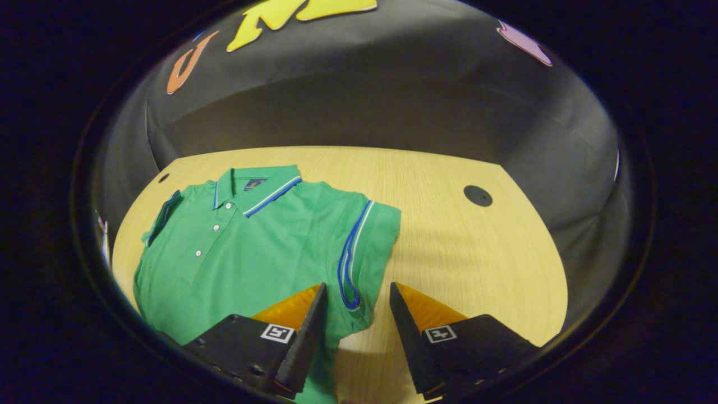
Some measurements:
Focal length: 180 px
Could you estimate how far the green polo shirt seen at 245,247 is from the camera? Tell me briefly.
Around 16.4 centimetres.
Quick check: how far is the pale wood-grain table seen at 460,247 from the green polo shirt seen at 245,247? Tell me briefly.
24.1 centimetres
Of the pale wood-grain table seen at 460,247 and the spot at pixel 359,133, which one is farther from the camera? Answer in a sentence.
My answer is the spot at pixel 359,133.
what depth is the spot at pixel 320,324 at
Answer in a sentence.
Its depth is about 10.3 centimetres.
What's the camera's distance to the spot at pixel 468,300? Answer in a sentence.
I'd estimate 13.0 centimetres.
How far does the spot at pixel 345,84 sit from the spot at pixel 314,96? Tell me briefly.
roughly 6.2 centimetres
